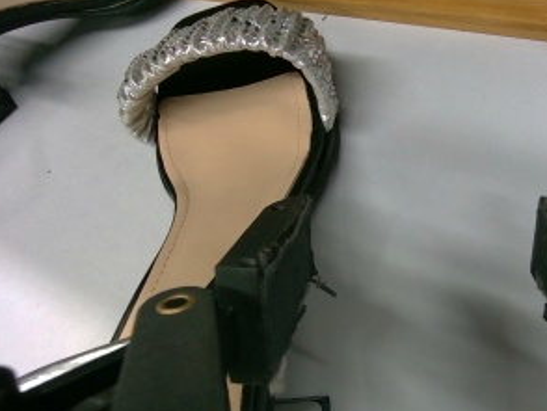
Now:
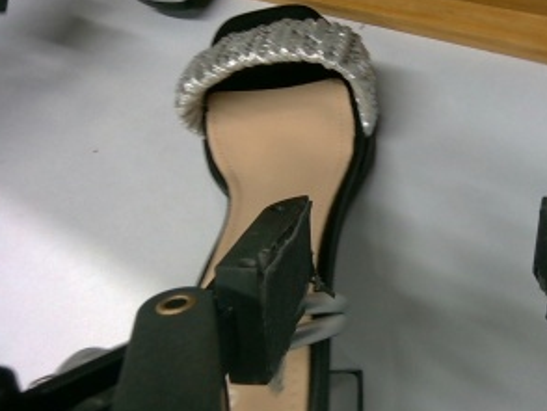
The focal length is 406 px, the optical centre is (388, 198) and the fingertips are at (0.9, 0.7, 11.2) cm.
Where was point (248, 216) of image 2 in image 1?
[195, 226]
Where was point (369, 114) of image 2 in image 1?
[328, 106]
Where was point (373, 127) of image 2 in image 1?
[333, 120]
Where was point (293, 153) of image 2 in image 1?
[246, 155]
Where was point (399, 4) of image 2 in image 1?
out of view
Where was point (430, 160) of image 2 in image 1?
[399, 152]
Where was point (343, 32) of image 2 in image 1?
[291, 17]
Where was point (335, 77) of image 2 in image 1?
[290, 70]
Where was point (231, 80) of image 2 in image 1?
[177, 81]
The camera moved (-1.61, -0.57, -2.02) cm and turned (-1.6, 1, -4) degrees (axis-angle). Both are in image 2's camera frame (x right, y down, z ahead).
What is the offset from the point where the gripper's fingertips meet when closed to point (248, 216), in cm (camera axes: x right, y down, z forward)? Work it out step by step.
In image 1: (195, 226)
Lens distortion: small
With the camera's turn undone = (195, 226) rotated by (1.6, -1, 4) degrees = (185, 201)
Disparity in x = 185 − 248 = -63 px
Pixels from centre = 185 − 388 = -203 px
Depth = (focal length × move right − pixels from centre × move ahead) ÷ disparity = (406 × (-1.61) − (-203) × (-2.02)) ÷ (-63) = (-653.66 − 410.06) ÷ (-63) = -1063.72 ÷ (-63) = 16.9 cm
Right of the camera = (x − centre x) × depth ÷ focal length = (248 − 388) × 16.9 ÷ 406 = -5.8 cm
Down from the camera = (y − centre y) × depth ÷ focal length = (216 − 198) × 16.9 ÷ 406 = 0.7 cm
From the fingertips = (right, down, depth) − fingertips = (-5.8, 0.7, 16.9) − (0.9, 0.7, 11.2) = (-6.7, 0.0, 5.7) cm
Would closing now pinch that exact spot? no
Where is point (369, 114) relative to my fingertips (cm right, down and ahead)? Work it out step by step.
In image 1: (328, 106)
Lens distortion: small
With the camera's turn undone = (328, 106) rotated by (1.6, -1, 4) degrees = (327, 89)
Disparity in x = 327 − 369 = -42 px
Pixels from centre = 327 − 388 = -61 px
Depth = (focal length × move right − pixels from centre × move ahead) ÷ disparity = (406 × (-1.61) − (-61) × (-2.02)) ÷ (-42) = (-653.66 − 123.22) ÷ (-42) = -776.88 ÷ (-42) = 18.5 cm
Right of the camera = (x − centre x) × depth ÷ focal length = (369 − 388) × 18.5 ÷ 406 = -0.9 cm
Down from the camera = (y − centre y) × depth ÷ focal length = (114 − 198) × 18.5 ÷ 406 = -3.8 cm
From the fingertips = (right, down, depth) − fingertips = (-0.9, -3.8, 18.5) − (0.9, 0.7, 11.2) = (-1.8, -4.5, 7.3) cm
Would closing now pinch that exact spot? no
